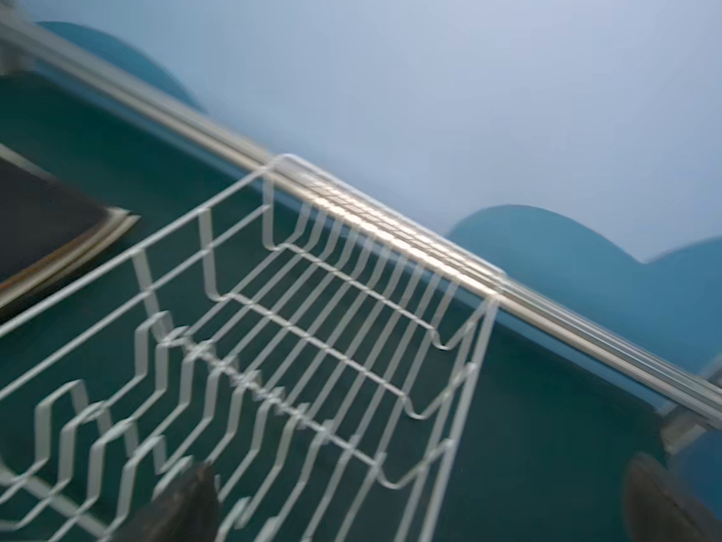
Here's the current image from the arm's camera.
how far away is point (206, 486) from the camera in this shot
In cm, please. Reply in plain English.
I'd estimate 9.9 cm.
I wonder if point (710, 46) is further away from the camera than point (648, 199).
No.
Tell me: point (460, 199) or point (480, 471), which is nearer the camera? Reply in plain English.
Point (480, 471) is closer to the camera.
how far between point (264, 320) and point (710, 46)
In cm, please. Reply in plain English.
It's about 55.5 cm.
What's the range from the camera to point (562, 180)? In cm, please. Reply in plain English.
Depth: 51.6 cm.
